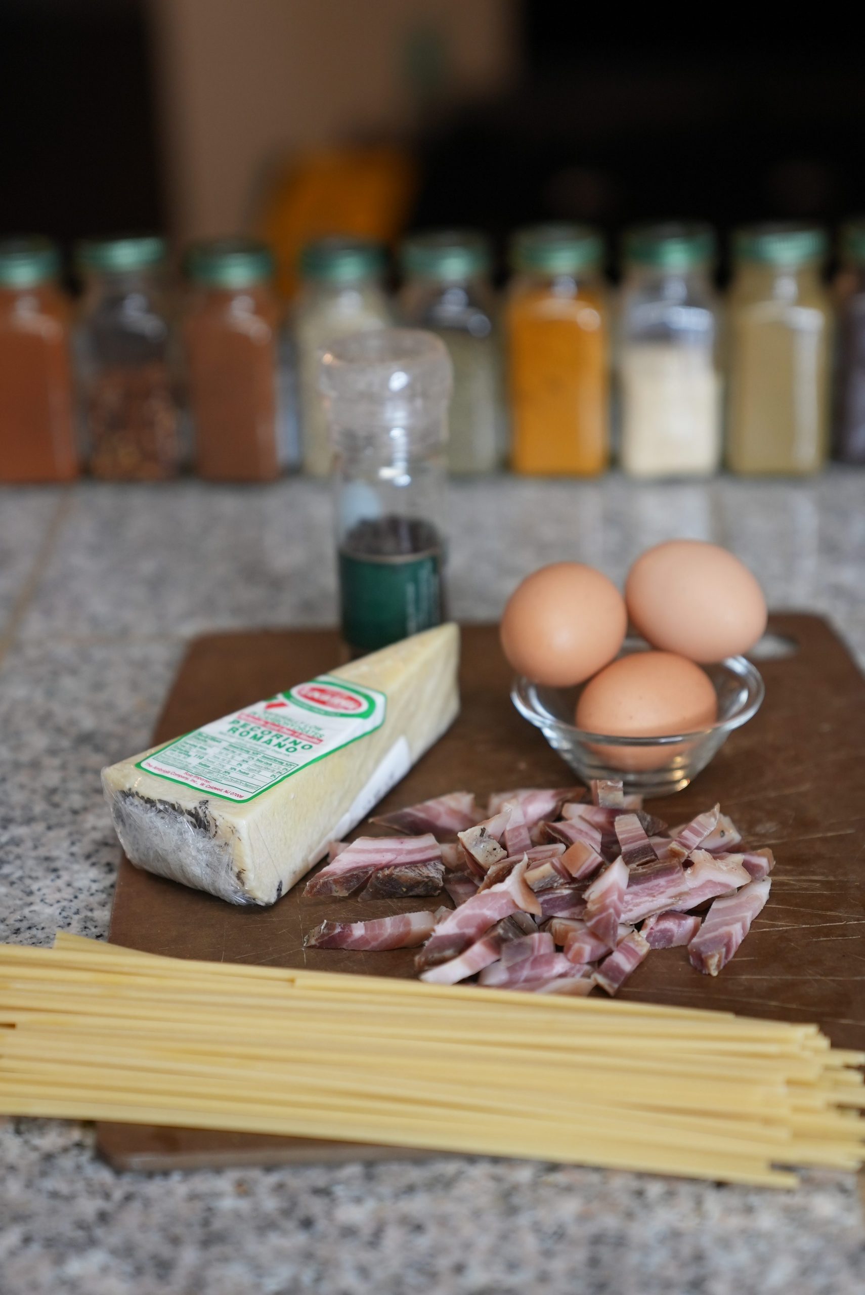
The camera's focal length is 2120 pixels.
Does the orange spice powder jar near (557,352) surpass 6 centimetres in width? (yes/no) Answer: no
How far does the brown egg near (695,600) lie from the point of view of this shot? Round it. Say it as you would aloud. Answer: seventy-eight centimetres
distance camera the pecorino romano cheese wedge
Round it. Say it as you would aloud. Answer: seventy-one centimetres
